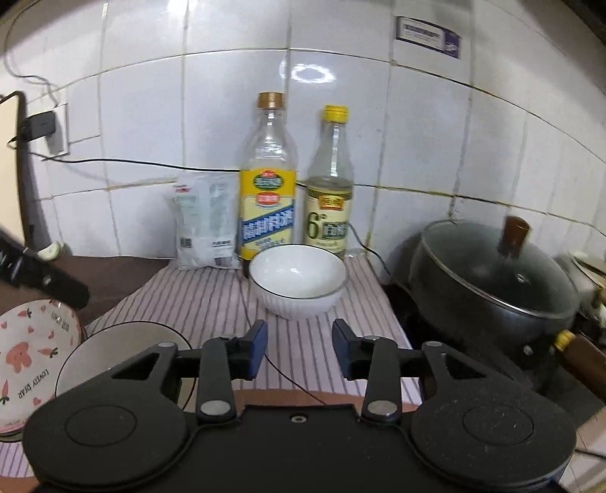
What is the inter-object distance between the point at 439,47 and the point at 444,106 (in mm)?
99

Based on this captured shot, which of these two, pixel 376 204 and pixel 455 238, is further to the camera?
pixel 376 204

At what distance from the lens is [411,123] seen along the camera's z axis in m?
0.356

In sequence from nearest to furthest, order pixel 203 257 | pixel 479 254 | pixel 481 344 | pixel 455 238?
pixel 481 344 < pixel 479 254 < pixel 455 238 < pixel 203 257

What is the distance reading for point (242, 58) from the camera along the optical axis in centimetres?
29.9

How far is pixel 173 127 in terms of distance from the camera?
34.1 centimetres

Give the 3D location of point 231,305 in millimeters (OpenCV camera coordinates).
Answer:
(-83, 56, 340)

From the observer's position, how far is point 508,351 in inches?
8.25

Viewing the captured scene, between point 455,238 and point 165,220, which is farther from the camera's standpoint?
point 165,220

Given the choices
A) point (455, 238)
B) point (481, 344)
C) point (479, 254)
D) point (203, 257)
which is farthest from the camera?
point (203, 257)

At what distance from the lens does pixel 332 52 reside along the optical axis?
0.301 metres

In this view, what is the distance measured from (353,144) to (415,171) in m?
0.109

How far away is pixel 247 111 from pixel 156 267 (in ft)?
0.883

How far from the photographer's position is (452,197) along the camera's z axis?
0.416 m

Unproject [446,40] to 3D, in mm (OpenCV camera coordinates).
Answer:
(227, -335, 282)

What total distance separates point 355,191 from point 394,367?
36.4cm

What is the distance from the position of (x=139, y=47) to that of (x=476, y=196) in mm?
598

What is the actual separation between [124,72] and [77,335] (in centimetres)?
35.9

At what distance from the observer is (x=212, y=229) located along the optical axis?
38.5cm

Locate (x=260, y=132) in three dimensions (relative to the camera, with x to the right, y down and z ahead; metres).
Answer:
(-0.046, -0.157, 0.319)

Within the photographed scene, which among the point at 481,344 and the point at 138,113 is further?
the point at 138,113

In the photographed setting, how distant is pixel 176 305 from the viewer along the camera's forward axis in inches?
13.03

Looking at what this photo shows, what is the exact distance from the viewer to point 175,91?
1.031ft
